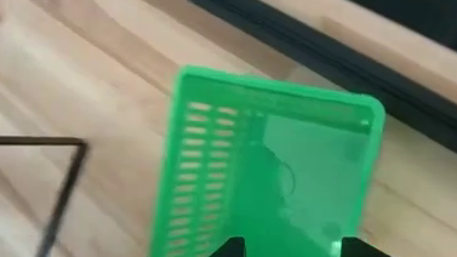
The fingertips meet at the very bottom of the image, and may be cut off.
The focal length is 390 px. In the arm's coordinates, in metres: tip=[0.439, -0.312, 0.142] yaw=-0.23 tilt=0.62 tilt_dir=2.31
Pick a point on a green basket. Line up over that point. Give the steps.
Green basket: pixel (273, 141)
Going straight down, the gripper lands at: (401, 211)
Gap right in the image ≈ -0.078 m
Gap up in the image ≈ 0.043 m
Image right, in the arm's axes = (cos(yaw), sin(yaw)) = (cos(-0.23), sin(-0.23)) = (0.974, -0.228)
Image up, in the arm's axes = (-sin(yaw), cos(yaw)) = (0.228, 0.974)
Move = gap right · image right + gap up · image up = -0.078 · (0.974, -0.228) + 0.043 · (0.228, 0.974) = (-0.066, 0.060) m
Target = tip + move = (0.439, -0.312) + (-0.066, 0.060) = (0.373, -0.252) m
Length of the move = √((-0.066)² + 0.060²) = 0.089 m
Lined up before the move (within 0.02 m)? 0.089 ≥ 0.02, so no
